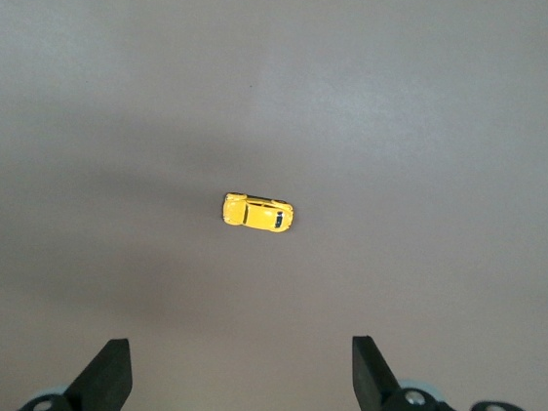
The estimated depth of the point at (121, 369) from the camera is 13.9 cm.
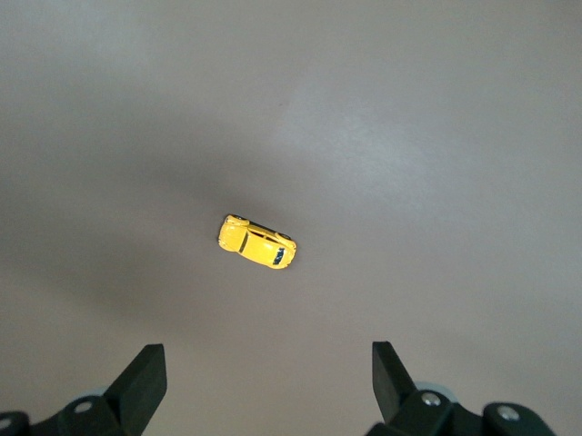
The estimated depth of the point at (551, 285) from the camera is 48.9 cm.
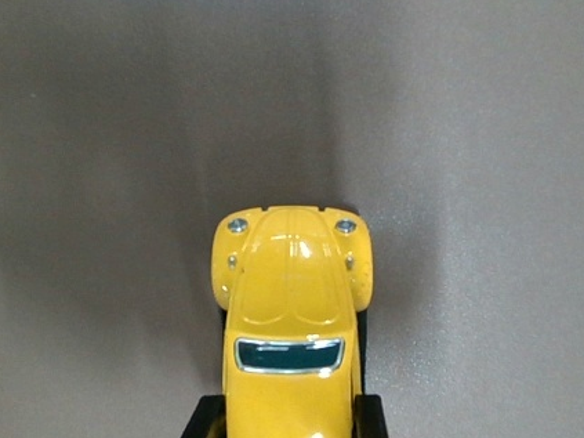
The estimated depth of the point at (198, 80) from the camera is 16.2 cm.
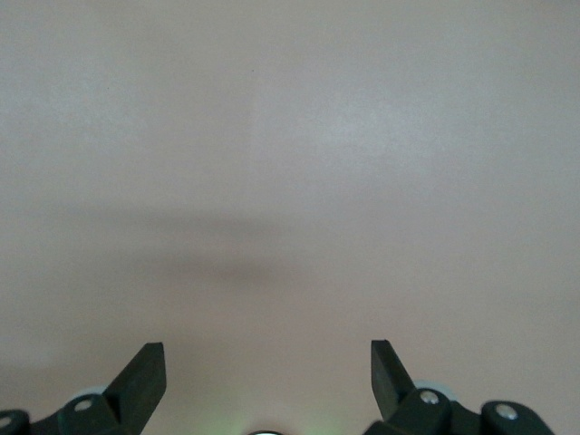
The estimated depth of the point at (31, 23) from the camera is 57.7 cm.
